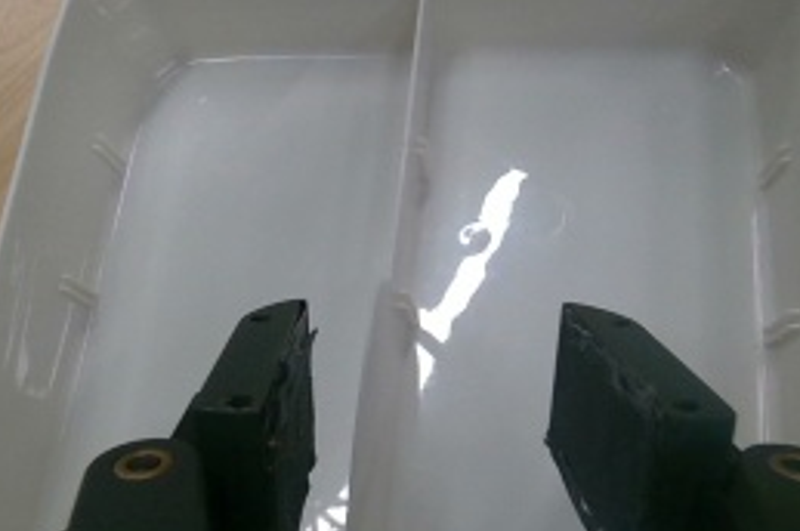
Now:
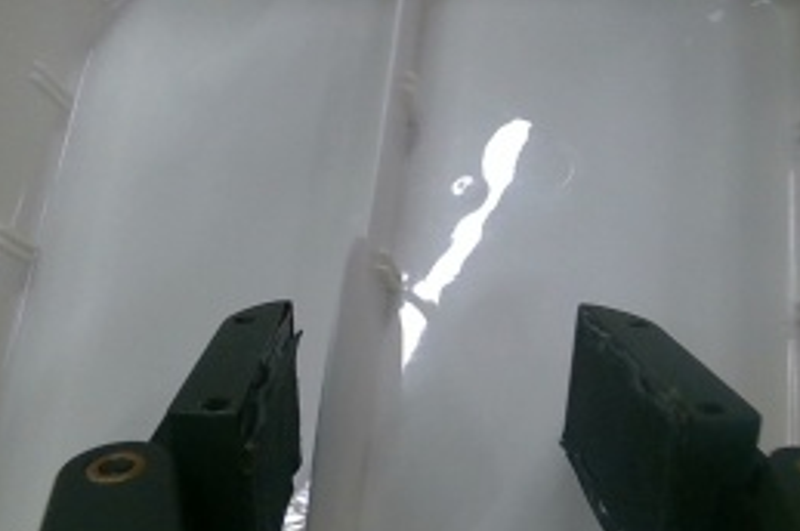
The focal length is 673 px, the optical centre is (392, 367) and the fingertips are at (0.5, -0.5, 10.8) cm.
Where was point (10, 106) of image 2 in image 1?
[76, 174]
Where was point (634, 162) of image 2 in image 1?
[618, 208]
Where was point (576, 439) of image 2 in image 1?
[559, 439]
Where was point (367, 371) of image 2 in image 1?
[392, 397]
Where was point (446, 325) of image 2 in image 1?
[456, 355]
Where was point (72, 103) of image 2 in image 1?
[125, 170]
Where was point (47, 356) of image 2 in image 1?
[108, 389]
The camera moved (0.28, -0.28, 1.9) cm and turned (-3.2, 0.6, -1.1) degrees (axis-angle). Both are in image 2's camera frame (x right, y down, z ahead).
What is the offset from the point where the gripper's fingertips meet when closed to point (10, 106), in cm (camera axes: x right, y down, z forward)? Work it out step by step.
In image 1: (76, 174)
Lens distortion: small
Without the rotation = (76, 174) rotated by (3.2, -0.6, 1.1) degrees = (66, 125)
Parallax in x = 66 - 10 = 56 px
Pixels from centre = 66 - 392 = -326 px
Depth = (focal length · move right - pixels from centre · move ahead) / parallax = (673 · 0.28 - (-326) · 1.9) / 56 = (188.44 - (-619.4)) / 56 = 807.84 / 56 = 14.4 cm
Right of the camera ≈ -8.3 cm
Down from the camera ≈ -5.7 cm
Offset = (right, down, depth) - fingertips = (-8.3, -5.7, 14.4) - (0.5, -0.5, 10.8) = (-8.8, -5.2, 3.6) cm
Between the fingers? no
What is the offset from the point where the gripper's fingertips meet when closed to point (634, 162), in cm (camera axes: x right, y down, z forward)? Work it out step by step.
In image 1: (618, 208)
Lens distortion: small, but the point shifts too little to triangulate reliably
Depth ≈ 13.9 cm
Right of the camera = (x - centre x) · depth / focal length = (634 - 392) · 13.9 / 673 = 5.0 cm
Down from the camera = (y - centre y) · depth / focal length = (162 - 367) · 13.9 / 673 = -4.2 cm
Offset = (right, down, depth) - fingertips = (5.0, -4.2, 13.9) - (0.5, -0.5, 10.8) = (4.5, -3.7, 3.1) cm
Between the fingers? no
